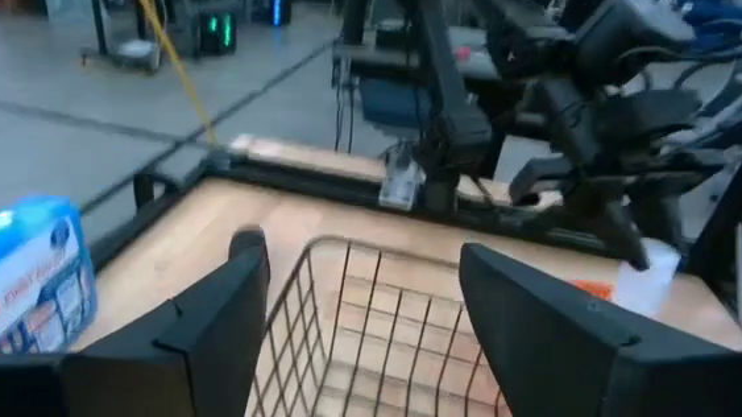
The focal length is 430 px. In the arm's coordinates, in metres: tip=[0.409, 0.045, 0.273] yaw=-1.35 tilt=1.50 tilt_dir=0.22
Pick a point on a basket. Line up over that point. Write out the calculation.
Basket: pixel (371, 350)
Where the gripper would land: below the image
Gap right in the image ≈ 0.054 m
Gap up in the image ≈ 0.224 m
Image right, in the arm's axes = (cos(yaw), sin(yaw)) = (cos(-1.35), sin(-1.35)) = (0.219, -0.976)
Image up, in the arm's axes = (-sin(yaw), cos(yaw)) = (0.976, 0.219)
Move = gap right × image right + gap up × image up = 0.054 × (0.219, -0.976) + 0.224 × (0.976, 0.219) = (0.230, -0.004) m
Goal = tip + move = (0.409, 0.045) + (0.230, -0.004) = (0.639, 0.041) m
Length of the move = √(0.230² + (-0.004)²) = 0.230 m
Lined up before moving (within 0.02 m)? 0.230 ≥ 0.02, so no
